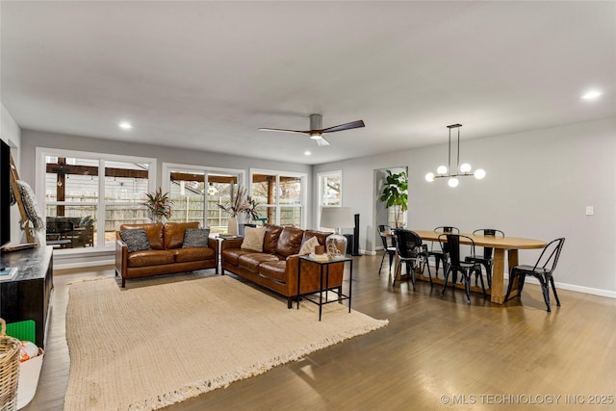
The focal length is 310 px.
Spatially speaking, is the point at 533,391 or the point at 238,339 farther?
the point at 238,339

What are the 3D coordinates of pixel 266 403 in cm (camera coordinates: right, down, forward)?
(-27, 127, 197)

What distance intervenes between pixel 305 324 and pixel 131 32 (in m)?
3.01

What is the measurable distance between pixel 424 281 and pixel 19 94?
20.3 ft

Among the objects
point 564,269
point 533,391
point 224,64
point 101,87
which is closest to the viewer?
point 533,391

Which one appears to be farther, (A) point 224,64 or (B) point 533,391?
(A) point 224,64

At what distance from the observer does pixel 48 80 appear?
3.25m

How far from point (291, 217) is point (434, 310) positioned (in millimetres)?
6032

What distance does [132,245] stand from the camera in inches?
199

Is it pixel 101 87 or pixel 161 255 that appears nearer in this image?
pixel 101 87

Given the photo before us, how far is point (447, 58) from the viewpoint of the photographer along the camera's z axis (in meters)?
2.69

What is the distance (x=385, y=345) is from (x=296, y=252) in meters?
2.11

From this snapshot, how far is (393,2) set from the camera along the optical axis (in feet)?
6.40

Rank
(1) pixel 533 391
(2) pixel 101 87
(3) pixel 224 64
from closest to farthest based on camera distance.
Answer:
(1) pixel 533 391, (3) pixel 224 64, (2) pixel 101 87

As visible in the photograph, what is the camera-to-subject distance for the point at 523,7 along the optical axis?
6.53ft

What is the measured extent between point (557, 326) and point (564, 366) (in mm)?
1003

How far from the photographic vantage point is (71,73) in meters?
3.08

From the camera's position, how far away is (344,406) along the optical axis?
6.38 feet

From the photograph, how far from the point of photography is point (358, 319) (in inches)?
134

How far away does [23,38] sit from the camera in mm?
2418

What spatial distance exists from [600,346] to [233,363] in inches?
131

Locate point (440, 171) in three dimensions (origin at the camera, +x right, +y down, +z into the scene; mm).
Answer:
(2251, -573, 5234)

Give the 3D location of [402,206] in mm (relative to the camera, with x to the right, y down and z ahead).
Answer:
(2491, 25, 8086)
